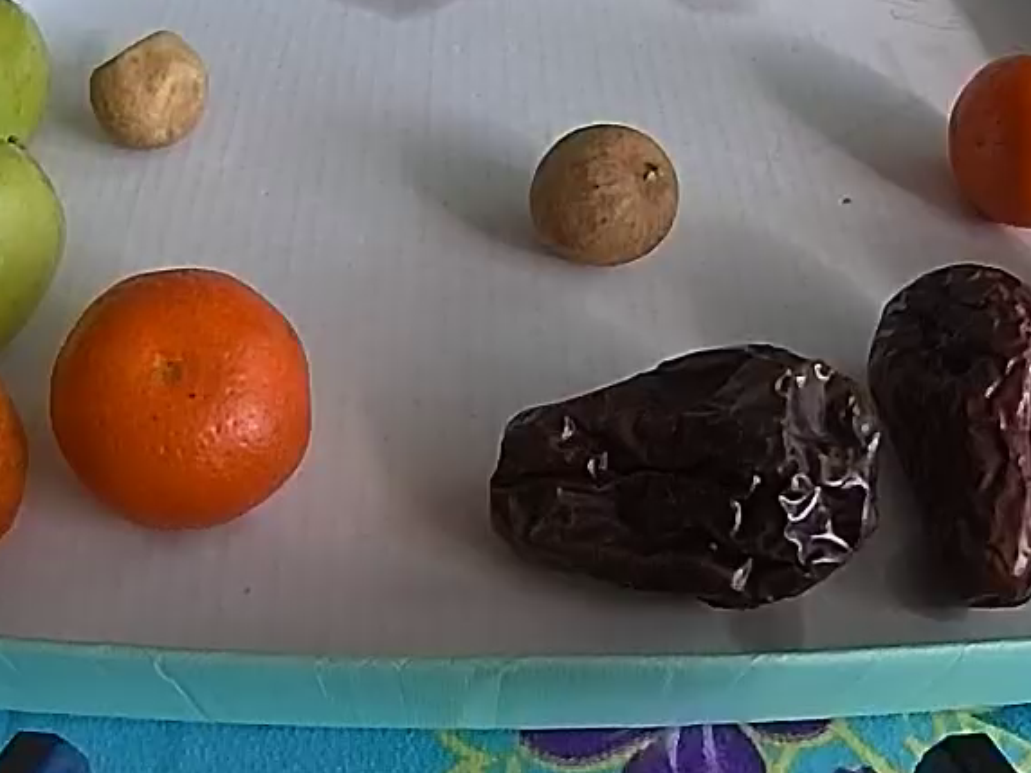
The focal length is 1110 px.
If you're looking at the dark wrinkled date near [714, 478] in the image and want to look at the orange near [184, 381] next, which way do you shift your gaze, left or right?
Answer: left
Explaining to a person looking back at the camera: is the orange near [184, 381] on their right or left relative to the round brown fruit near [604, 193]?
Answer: right
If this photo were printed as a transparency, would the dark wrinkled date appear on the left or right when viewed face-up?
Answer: right
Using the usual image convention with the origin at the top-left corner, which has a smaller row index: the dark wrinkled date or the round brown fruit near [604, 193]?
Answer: the round brown fruit
